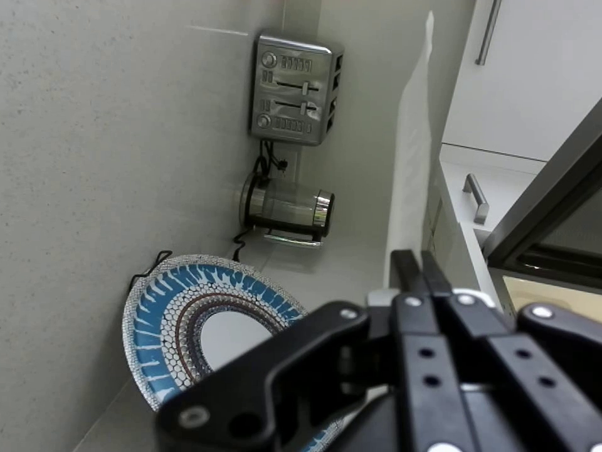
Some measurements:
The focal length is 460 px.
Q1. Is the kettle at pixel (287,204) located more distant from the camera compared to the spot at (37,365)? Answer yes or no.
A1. Yes.

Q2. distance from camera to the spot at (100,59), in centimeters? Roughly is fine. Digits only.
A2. 56

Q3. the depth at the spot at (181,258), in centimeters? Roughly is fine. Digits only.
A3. 86

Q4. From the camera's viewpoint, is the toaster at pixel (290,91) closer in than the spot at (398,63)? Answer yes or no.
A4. Yes.

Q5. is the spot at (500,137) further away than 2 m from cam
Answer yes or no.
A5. No.

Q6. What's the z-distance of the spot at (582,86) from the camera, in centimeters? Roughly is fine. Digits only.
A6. 97

